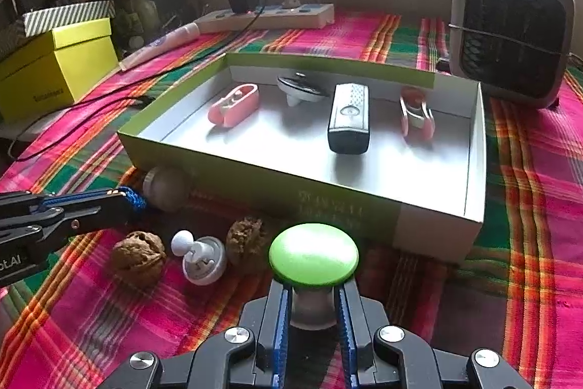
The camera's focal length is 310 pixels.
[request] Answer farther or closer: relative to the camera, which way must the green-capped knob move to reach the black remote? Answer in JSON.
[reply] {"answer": "farther"}
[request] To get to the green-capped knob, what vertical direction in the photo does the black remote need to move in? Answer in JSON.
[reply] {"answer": "down"}
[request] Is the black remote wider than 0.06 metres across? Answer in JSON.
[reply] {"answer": false}
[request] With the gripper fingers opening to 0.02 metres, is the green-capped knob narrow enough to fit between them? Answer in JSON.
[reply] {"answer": false}
